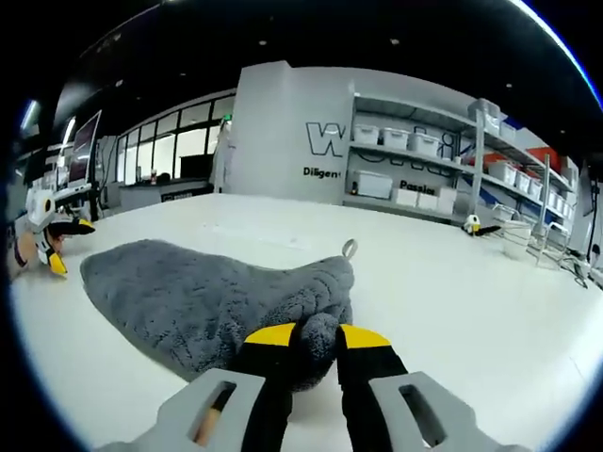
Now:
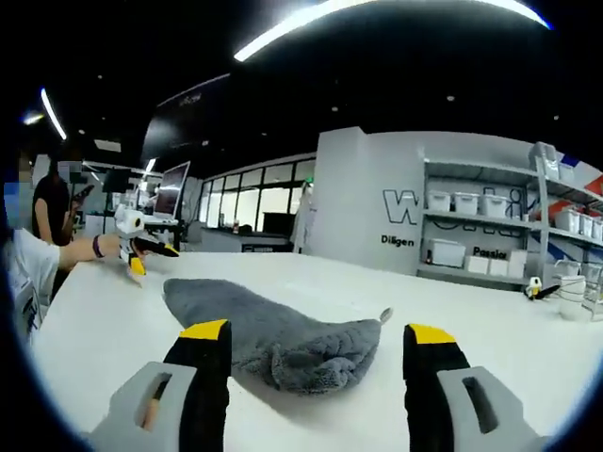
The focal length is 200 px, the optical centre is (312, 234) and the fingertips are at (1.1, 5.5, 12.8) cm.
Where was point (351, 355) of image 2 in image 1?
[330, 308]
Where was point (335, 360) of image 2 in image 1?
[314, 319]
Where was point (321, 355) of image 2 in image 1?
[298, 323]
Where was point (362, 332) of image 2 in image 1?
[337, 277]
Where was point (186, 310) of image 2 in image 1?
[107, 300]
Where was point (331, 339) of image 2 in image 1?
[304, 296]
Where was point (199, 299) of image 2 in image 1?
[120, 279]
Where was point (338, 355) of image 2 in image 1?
[316, 312]
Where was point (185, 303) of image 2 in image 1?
[105, 289]
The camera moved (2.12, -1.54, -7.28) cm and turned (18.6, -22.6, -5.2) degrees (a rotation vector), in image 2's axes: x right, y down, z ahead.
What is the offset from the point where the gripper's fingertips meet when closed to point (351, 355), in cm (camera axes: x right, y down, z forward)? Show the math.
Match in image 1: (330, 308)
Lens distortion: too large to triangulate
Depth: about 18.9 cm
Right of the camera: about 4.4 cm
Down from the camera: about 13.4 cm
Offset = (right, down, depth) - fingertips = (4.4, 13.4, 18.9) - (1.1, 5.5, 12.8) = (3.3, 7.9, 6.1) cm
Would closing now pinch that exact spot? no
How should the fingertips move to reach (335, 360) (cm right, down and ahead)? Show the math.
Match in image 1: (314, 319)
Lens distortion: too large to triangulate
Depth: about 16.7 cm
Right of the camera: about 2.2 cm
Down from the camera: about 12.3 cm
Offset = (right, down, depth) - fingertips = (2.2, 12.3, 16.7) - (1.1, 5.5, 12.8) = (1.1, 6.8, 3.9) cm
Would closing now pinch that exact spot? no
